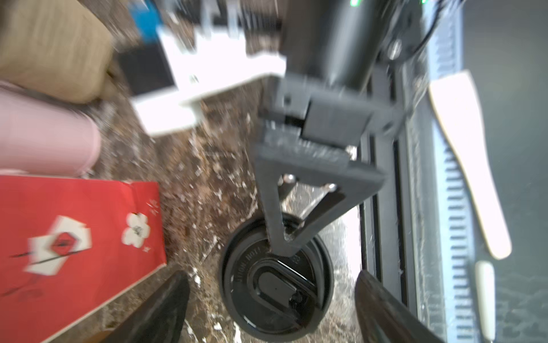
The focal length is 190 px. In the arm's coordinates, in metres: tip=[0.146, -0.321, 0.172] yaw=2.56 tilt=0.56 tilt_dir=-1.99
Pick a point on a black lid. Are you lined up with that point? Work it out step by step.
Black lid: at (277, 296)
Going straight down, the gripper lands at: (277, 255)
Gap right in the image ≈ -0.001 m
Gap up in the image ≈ -0.027 m
Image right, in the arm's axes = (cos(yaw), sin(yaw)) = (cos(2.56), sin(2.56)) = (-0.836, 0.549)
Image up, in the arm's axes = (-sin(yaw), cos(yaw)) = (-0.549, -0.836)
Move = gap right × image right + gap up × image up = -0.001 × (-0.836, 0.549) + (-0.027) × (-0.549, -0.836) = (0.016, 0.022) m
Target = tip + move = (0.146, -0.321) + (0.016, 0.022) = (0.162, -0.299) m
Distance to move = √(0.016² + 0.022²) = 0.027 m
Lined up (within 0.02 m)? 0.027 ≥ 0.02, so no
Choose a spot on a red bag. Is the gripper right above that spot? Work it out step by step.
Red bag: at (74, 237)
Going straight down, the gripper lands at: (277, 255)
Gap right in the image ≈ -0.166 m
Gap up in the image ≈ 0.006 m
Image right, in the arm's axes = (cos(yaw), sin(yaw)) = (cos(2.56), sin(2.56)) = (-0.836, 0.549)
Image up, in the arm's axes = (-sin(yaw), cos(yaw)) = (-0.549, -0.836)
Move = gap right × image right + gap up × image up = -0.166 × (-0.836, 0.549) + 0.006 × (-0.549, -0.836) = (0.135, -0.096) m
Target = tip + move = (0.146, -0.321) + (0.135, -0.096) = (0.281, -0.417) m
Distance to move = √(0.135² + (-0.096)²) = 0.166 m
Lined up (within 0.02 m)? 0.166 ≥ 0.02, so no
